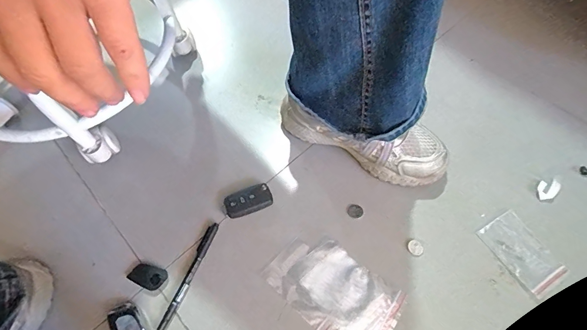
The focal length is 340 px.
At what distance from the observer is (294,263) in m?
0.428

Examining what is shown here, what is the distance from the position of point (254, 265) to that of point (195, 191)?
0.459ft

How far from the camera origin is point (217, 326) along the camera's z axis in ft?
1.318

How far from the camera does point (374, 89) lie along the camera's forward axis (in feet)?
1.168

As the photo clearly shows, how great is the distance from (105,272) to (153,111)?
257mm

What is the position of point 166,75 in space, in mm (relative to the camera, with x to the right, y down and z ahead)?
(-222, -156, 599)

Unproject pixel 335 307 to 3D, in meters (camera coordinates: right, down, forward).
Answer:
(0.048, 0.166, 0.400)

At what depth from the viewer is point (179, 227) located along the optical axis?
0.463 metres

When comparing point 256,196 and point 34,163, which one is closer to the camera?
point 256,196

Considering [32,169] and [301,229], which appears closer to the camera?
[301,229]

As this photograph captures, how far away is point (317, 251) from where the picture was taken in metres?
0.433

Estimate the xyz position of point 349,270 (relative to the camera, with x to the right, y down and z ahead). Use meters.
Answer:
(0.069, 0.129, 0.420)

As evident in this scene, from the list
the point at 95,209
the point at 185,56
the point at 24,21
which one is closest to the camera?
the point at 24,21

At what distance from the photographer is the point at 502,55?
26.06 inches

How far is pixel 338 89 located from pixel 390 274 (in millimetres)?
229

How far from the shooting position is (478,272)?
16.26 inches

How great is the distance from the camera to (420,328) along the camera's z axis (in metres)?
0.387

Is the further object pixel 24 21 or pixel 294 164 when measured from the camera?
pixel 294 164

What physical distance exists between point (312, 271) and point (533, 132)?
39.2 cm

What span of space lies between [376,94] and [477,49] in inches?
17.88

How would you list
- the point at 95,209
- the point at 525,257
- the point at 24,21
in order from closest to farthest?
the point at 24,21, the point at 525,257, the point at 95,209

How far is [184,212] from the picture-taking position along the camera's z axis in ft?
1.551

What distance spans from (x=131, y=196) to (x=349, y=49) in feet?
1.193
